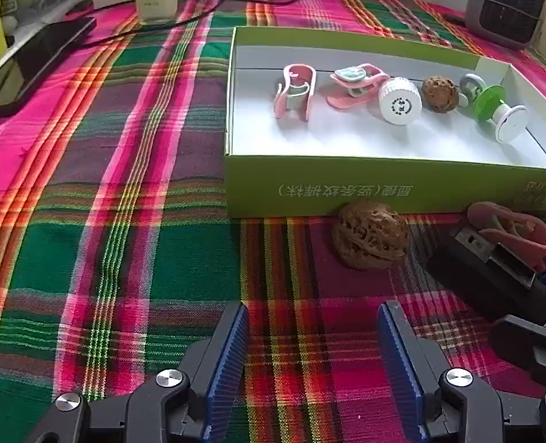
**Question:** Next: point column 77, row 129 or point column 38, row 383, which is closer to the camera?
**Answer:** Point column 38, row 383

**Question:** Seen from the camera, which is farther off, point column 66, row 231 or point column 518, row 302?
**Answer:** Point column 66, row 231

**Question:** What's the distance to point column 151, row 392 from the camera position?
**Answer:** About 7.4cm

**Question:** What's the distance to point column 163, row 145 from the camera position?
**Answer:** About 18.9cm

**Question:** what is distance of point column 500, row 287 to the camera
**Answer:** About 12.3cm

